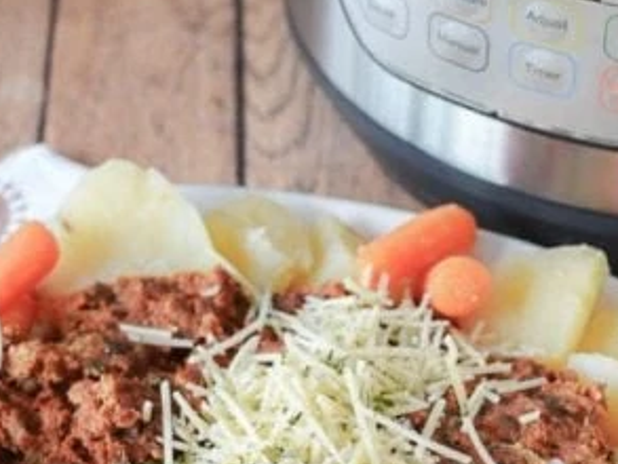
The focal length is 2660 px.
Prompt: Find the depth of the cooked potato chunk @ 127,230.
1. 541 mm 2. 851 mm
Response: 2

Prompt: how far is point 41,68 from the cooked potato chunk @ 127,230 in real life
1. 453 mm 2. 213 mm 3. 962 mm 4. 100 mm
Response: 2

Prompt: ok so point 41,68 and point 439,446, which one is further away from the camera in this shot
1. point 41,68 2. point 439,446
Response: 1

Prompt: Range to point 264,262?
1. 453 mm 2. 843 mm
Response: 2

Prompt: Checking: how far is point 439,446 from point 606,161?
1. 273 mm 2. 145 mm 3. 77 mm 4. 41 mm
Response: 2

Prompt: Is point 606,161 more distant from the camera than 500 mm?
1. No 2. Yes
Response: 2

